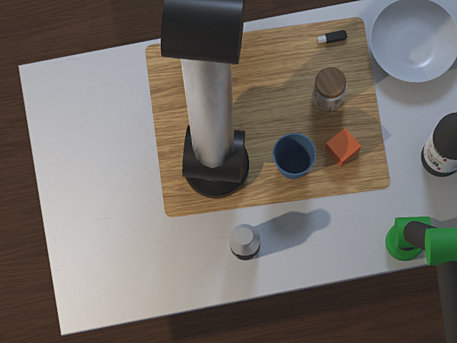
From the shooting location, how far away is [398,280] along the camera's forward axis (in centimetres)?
273.0

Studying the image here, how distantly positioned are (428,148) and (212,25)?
2.293 feet

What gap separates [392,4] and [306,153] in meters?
0.331

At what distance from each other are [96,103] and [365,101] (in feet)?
1.676

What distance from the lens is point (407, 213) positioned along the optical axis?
7.058 feet

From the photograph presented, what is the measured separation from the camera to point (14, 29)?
9.452 feet

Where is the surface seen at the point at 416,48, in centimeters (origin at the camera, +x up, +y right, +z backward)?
(23.3, 35.8, -221.1)

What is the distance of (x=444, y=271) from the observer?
164.8cm

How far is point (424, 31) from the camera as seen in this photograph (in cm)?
221.7

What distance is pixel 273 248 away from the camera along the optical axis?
2.144 meters

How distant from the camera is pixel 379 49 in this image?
7.210 ft

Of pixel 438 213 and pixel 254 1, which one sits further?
pixel 254 1

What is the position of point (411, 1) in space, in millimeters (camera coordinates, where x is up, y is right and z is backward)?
(323, 347, -2201)

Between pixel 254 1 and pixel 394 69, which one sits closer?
pixel 394 69

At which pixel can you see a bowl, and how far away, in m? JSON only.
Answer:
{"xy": [414, 39], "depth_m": 2.215}

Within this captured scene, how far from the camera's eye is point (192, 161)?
6.653 feet

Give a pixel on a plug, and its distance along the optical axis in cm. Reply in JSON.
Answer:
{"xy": [333, 36], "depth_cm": 220.9}

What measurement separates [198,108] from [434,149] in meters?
0.493

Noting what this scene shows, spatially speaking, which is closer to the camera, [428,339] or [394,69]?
[394,69]
